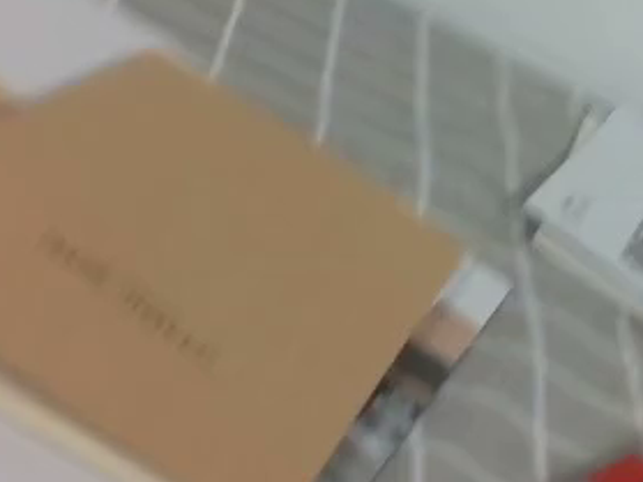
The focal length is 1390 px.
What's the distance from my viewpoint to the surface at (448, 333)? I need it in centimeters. about 48.7 cm
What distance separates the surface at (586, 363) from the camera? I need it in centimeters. about 52.6 cm
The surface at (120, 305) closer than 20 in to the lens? yep
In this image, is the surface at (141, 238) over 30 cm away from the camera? yep
